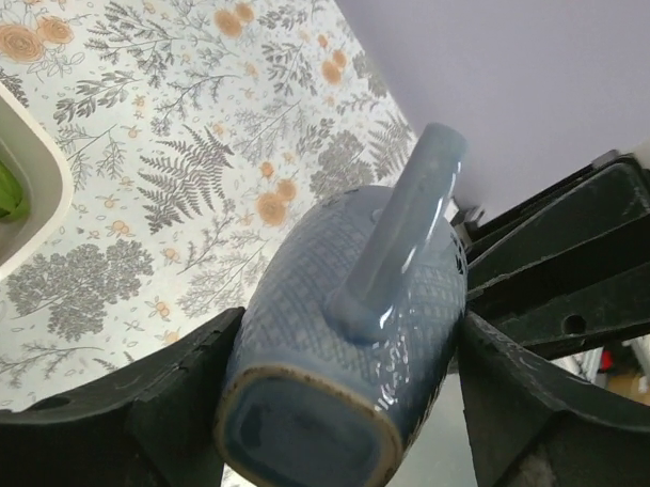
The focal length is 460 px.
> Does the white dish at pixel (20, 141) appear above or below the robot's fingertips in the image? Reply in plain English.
The white dish at pixel (20, 141) appears above the robot's fingertips in the image.
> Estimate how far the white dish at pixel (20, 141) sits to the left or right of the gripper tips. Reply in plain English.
Probably 0.282 metres to the left.
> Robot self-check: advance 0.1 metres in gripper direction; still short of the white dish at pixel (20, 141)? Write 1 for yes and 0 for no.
1
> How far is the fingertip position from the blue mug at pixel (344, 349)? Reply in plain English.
Roughly 0.050 metres.
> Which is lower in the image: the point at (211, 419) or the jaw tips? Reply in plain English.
The point at (211, 419) is lower in the image.
